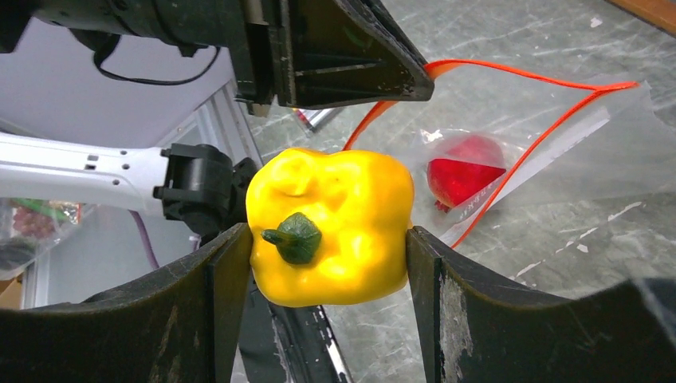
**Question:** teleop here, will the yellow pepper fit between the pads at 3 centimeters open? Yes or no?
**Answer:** No.

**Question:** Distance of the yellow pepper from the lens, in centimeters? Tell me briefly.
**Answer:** I'd estimate 13.4 centimeters.

